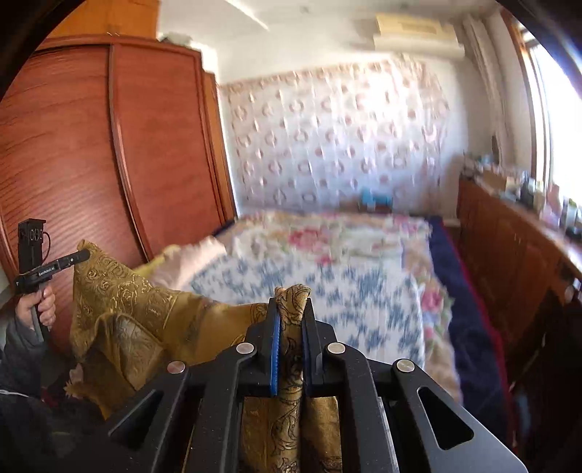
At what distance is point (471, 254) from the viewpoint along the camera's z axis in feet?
4.733

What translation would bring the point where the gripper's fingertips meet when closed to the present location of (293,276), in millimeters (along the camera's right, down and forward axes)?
(4, 25, 391)

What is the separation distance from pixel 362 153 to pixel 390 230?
1.038 meters

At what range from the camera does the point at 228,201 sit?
5.441 feet

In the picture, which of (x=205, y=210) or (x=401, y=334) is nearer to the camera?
(x=401, y=334)

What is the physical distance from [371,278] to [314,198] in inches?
75.09

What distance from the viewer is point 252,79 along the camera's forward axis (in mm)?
1860

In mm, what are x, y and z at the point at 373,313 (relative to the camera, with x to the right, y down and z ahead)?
(150, 116, 382)

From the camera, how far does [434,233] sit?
117.0cm

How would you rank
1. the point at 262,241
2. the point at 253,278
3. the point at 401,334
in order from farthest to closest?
the point at 262,241 > the point at 253,278 > the point at 401,334

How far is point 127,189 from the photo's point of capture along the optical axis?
0.826 m

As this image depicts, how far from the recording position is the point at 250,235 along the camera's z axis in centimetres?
141.3

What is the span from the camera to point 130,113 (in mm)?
735

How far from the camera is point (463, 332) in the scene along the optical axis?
54.5cm

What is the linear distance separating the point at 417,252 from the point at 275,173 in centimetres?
171.6

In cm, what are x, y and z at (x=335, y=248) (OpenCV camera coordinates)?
(22.5, -0.3, 114.5)

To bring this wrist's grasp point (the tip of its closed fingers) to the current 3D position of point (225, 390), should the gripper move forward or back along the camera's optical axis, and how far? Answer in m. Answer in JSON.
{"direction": "back", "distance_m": 0.074}

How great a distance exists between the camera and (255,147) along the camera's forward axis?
7.303ft

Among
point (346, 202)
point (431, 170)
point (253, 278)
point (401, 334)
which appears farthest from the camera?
point (346, 202)

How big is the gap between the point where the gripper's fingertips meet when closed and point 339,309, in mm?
298

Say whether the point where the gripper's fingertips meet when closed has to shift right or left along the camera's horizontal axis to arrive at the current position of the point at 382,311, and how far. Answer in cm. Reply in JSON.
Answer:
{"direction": "right", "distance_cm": 16.6}

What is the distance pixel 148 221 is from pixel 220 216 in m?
0.651

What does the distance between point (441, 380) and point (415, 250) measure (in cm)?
72.0

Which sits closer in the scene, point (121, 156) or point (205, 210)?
point (121, 156)

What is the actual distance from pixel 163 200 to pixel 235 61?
1940 mm

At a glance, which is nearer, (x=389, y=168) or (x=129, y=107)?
(x=129, y=107)

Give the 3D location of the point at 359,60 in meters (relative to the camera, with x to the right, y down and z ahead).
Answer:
(0.639, -1.741, 1.493)
